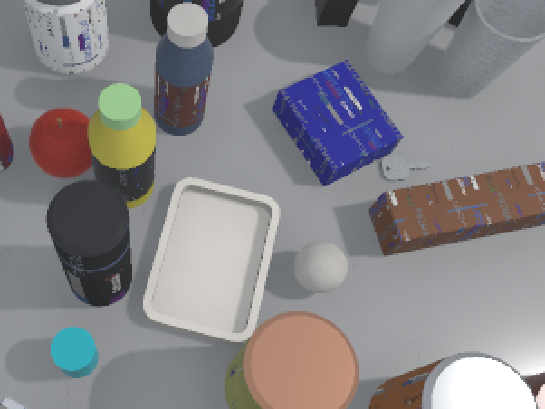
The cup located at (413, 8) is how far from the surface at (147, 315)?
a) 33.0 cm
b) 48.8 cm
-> a) 33.0 cm
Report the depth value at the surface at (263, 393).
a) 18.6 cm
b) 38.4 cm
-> b) 38.4 cm
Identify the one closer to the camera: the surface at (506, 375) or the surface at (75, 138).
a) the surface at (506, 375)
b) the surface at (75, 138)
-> a) the surface at (506, 375)
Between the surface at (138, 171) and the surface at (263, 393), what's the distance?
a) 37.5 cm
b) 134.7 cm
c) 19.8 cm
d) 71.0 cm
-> c) 19.8 cm
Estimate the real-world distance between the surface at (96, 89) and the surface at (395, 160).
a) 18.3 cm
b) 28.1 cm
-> b) 28.1 cm
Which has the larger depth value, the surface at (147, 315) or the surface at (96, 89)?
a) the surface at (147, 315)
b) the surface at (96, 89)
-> b) the surface at (96, 89)
